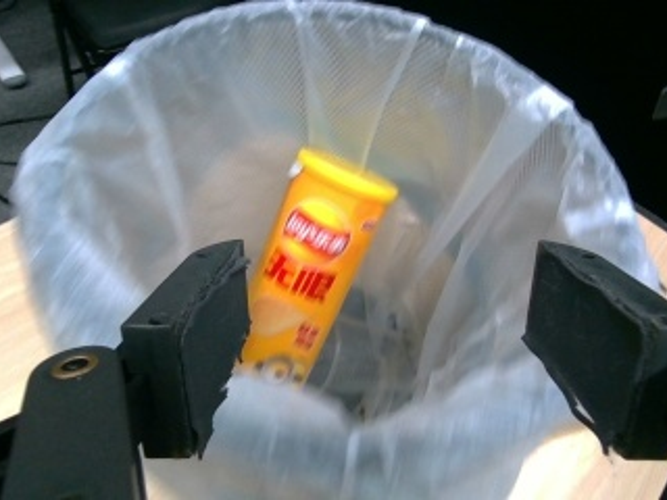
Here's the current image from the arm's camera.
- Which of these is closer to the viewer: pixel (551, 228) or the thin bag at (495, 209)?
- pixel (551, 228)
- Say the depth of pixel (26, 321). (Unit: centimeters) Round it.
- 41 cm
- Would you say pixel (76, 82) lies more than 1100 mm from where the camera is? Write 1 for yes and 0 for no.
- 1
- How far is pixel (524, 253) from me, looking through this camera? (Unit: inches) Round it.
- 9 in
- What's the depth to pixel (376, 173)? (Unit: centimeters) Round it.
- 30 cm
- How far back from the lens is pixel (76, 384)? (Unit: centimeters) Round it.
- 6 cm
